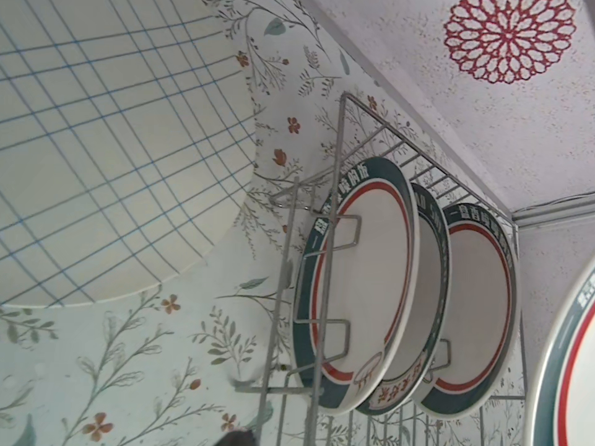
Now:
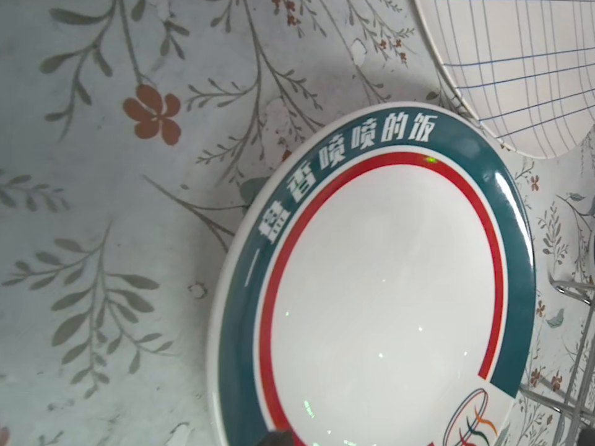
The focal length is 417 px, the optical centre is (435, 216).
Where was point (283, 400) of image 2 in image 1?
out of view
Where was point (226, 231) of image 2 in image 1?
out of view
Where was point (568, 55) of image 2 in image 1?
[178, 154]
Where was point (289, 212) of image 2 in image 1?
out of view
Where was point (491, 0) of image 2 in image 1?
out of view
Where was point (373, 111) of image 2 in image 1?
out of view
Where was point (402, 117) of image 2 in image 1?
out of view
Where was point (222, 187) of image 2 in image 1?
out of view
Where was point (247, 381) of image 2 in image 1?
out of view
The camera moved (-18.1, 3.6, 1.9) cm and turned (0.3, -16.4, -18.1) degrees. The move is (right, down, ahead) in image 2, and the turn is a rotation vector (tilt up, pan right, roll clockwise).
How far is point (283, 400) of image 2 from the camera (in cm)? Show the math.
Match in image 1: out of view, so can't triangulate
Depth by eye ~ 17.5 cm
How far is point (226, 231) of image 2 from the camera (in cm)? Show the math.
Match in image 1: out of view, so can't triangulate
Depth by eye ~ 16.6 cm
